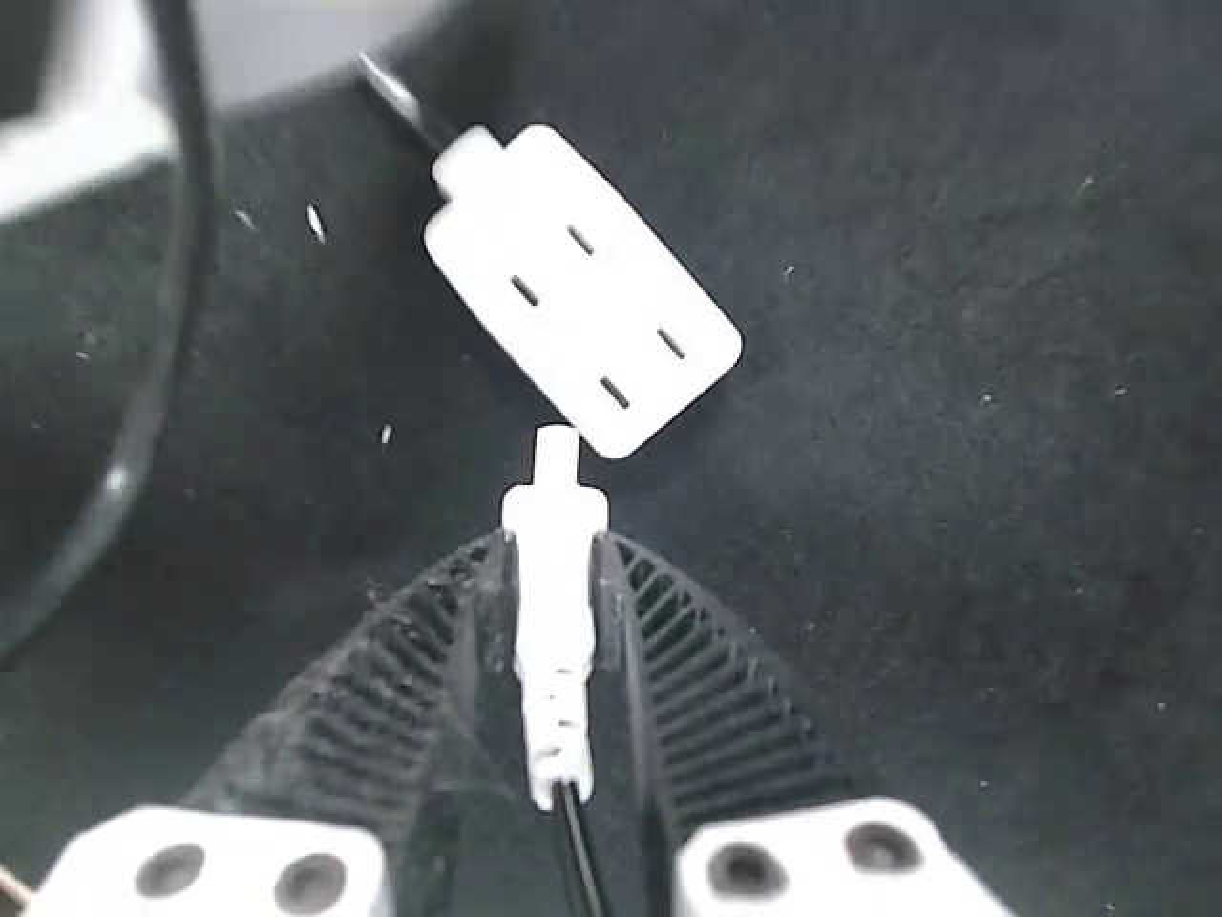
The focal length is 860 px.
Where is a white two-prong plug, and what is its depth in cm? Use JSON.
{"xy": [556, 575], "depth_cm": 12.8}
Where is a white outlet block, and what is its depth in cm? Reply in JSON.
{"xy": [583, 287], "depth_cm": 13.5}
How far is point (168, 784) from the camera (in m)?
0.173
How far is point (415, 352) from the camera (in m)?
0.154
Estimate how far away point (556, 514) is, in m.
0.132
